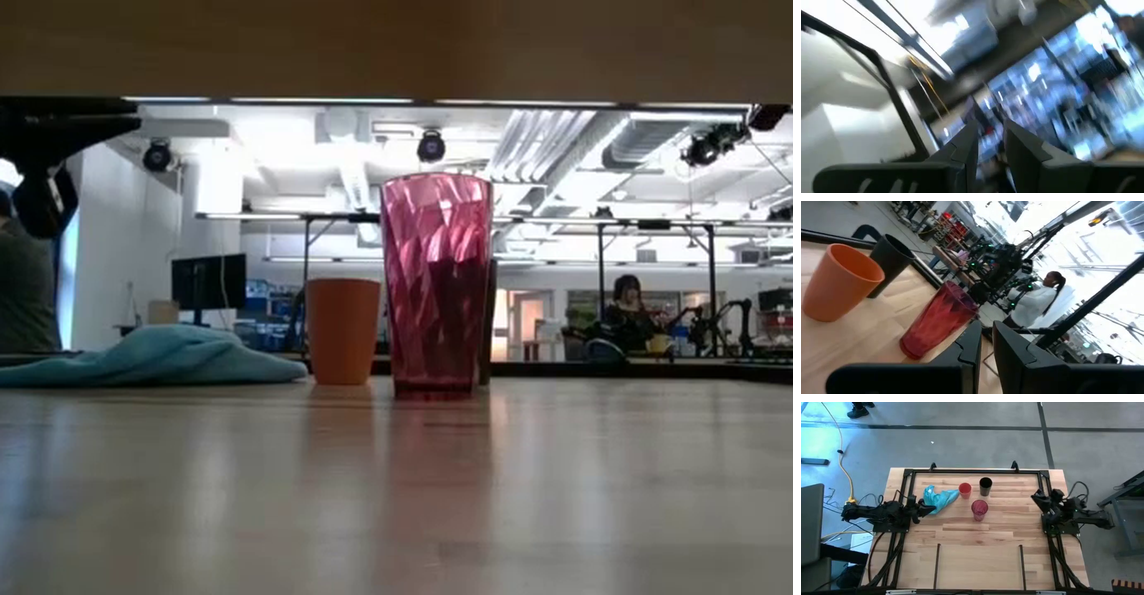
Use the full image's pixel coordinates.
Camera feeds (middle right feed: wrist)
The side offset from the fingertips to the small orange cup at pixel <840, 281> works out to 7.2 inches left.
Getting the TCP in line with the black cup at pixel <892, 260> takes 6.8 inches left and 0.4 inches up.
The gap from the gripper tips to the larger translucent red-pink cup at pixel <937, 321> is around 8.4 inches.
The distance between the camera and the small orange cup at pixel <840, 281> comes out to 8.7 inches.
